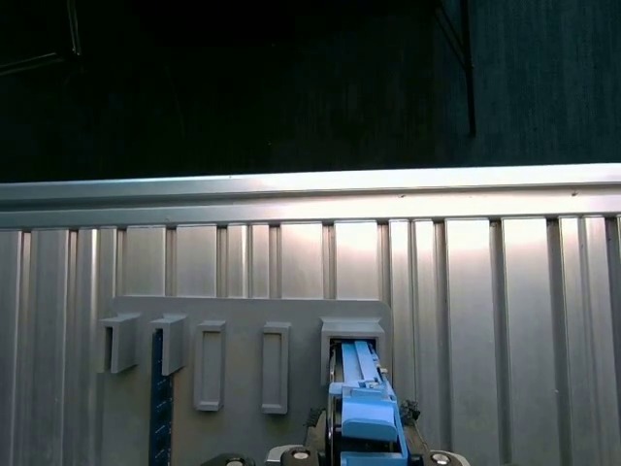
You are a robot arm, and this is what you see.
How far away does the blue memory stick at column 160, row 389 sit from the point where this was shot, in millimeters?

254

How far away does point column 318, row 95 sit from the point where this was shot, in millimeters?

1057

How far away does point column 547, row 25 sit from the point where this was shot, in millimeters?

1029

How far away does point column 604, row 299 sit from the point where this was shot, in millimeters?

269

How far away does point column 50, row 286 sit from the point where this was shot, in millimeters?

283

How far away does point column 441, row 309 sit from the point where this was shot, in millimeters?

274

